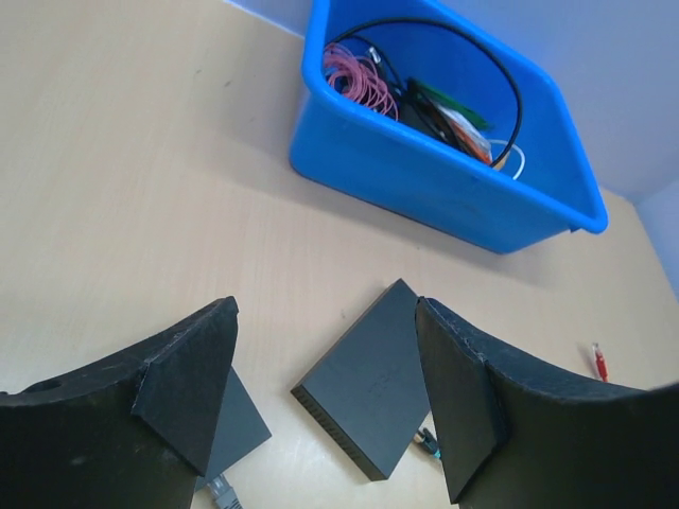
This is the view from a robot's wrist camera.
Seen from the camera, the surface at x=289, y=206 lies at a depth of 41.7cm.
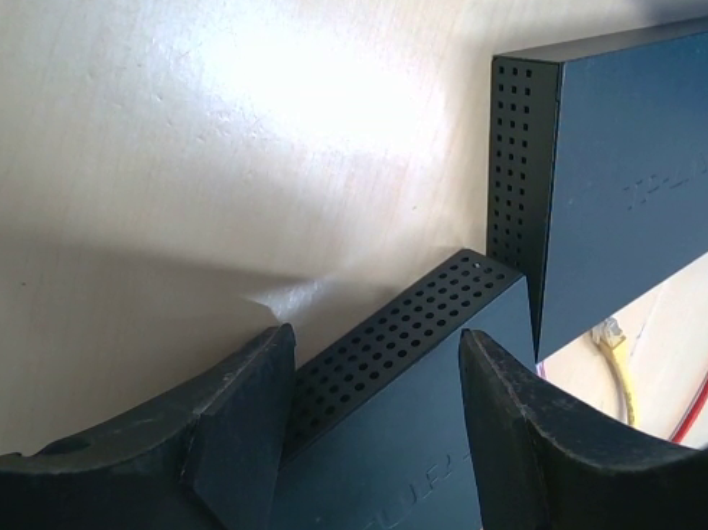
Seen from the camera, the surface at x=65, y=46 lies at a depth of 10.1cm.
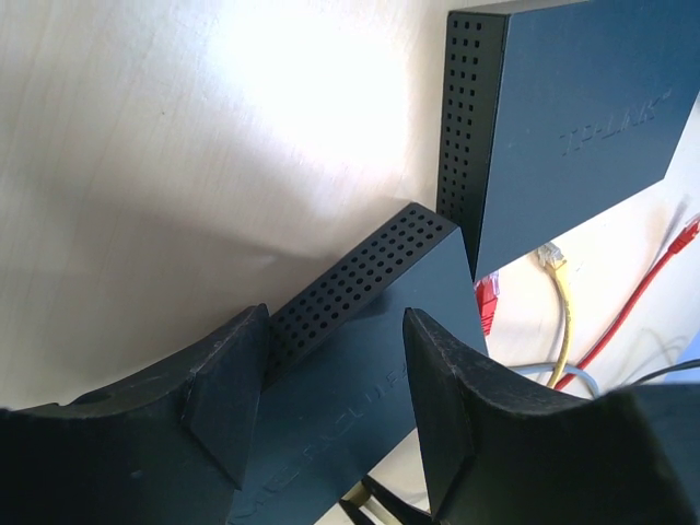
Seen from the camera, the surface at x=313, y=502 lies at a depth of 17.9cm.
